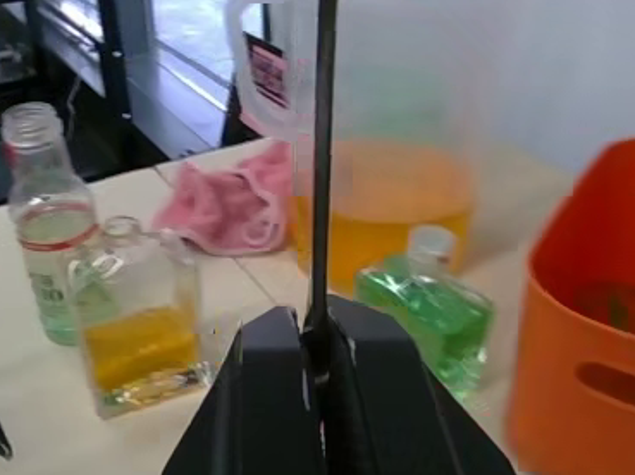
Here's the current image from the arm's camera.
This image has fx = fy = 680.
Find the distance between the juice bottle at (49, 219) and the camera. Answer in centimetres. Reply in plain English.
Answer: The camera is separated from the juice bottle at (49, 219) by 48.4 cm.
Distance of the square bottle at (135, 315) from the lens (centimetres)? Reply in plain English.
Answer: The depth at the square bottle at (135, 315) is 45.6 cm.
How far into the scene is the spot at pixel (255, 238), counting from the camera (centimetres)? Reply in plain English.
Answer: The picture puts the spot at pixel (255, 238) at a depth of 65.4 cm.
What's the distance between the square bottle at (135, 315) and the juice bottle at (49, 219) (centimetres)? Reply in plain English.
Answer: The distance separating the square bottle at (135, 315) and the juice bottle at (49, 219) is roughly 10.3 cm.
So how far is the spot at pixel (255, 238) from the spot at pixel (271, 413) (centimetres)? Reply in plain English.
Answer: The 3D distance between the spot at pixel (255, 238) and the spot at pixel (271, 413) comes to 59.0 cm.
Which has the lower depth value, the spot at pixel (295, 162) or the spot at pixel (57, 226)? Reply in plain English.
Answer: Measured from the camera, the closer of the spot at pixel (295, 162) and the spot at pixel (57, 226) is the spot at pixel (57, 226).
